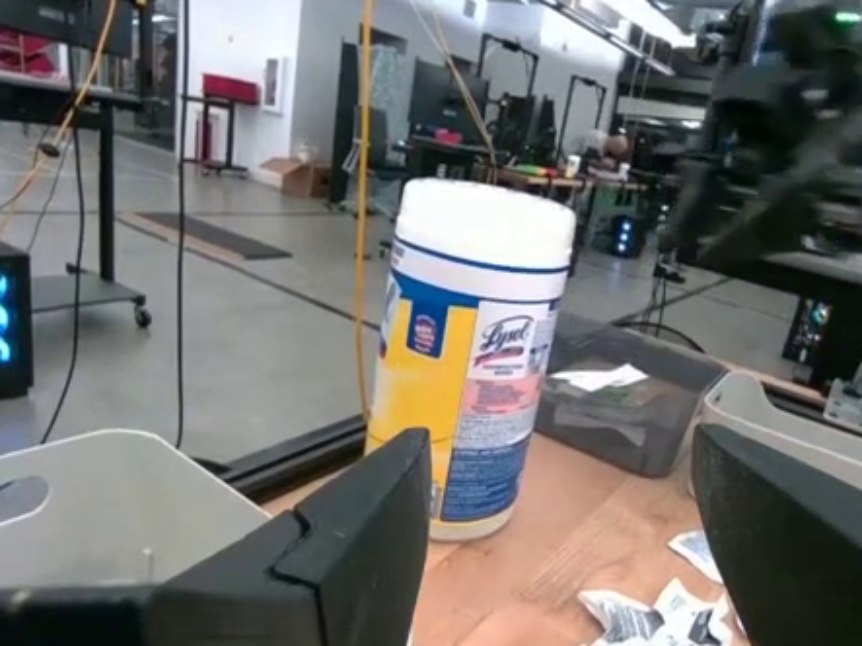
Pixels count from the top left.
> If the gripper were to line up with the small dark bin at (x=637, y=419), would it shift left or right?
Right
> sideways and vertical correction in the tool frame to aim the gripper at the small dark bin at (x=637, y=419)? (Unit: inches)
4 inches to the right, 7 inches down
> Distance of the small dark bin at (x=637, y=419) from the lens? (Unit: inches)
Approximately 21 inches
